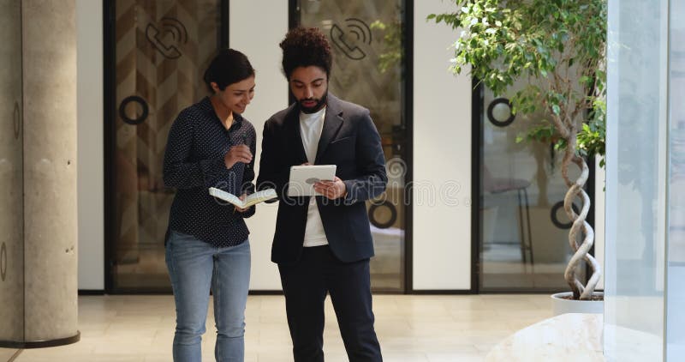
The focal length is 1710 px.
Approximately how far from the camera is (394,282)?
14.3 m

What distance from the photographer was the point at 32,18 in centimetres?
984

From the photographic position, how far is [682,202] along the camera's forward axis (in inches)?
108

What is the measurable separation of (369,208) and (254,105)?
1.32 m

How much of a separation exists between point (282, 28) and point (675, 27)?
11293 millimetres

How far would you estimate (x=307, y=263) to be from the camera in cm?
604

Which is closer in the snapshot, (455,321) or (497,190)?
(455,321)

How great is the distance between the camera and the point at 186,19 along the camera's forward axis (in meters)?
13.9

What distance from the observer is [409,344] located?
34.8 ft

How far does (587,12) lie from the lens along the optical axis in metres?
10.2

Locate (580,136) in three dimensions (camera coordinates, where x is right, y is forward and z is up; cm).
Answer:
(147, 1060, 27)

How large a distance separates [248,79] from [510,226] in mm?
8339

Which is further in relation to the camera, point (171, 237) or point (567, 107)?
point (567, 107)

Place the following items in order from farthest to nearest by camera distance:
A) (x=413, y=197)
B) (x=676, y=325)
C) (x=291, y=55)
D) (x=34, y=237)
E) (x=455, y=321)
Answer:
1. (x=413, y=197)
2. (x=455, y=321)
3. (x=34, y=237)
4. (x=291, y=55)
5. (x=676, y=325)

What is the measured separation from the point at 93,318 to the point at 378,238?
3073 mm

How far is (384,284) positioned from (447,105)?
1.59 m

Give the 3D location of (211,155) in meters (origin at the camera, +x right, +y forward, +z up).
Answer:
(-0.49, 6.36, 0.09)

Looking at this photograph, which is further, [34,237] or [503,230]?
[503,230]

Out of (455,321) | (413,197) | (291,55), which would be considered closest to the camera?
(291,55)

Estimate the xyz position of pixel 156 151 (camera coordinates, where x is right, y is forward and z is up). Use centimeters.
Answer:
(-152, 1402, 24)

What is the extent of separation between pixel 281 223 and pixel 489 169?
8368 millimetres

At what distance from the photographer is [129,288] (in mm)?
14047

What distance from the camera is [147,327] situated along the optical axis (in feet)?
37.8
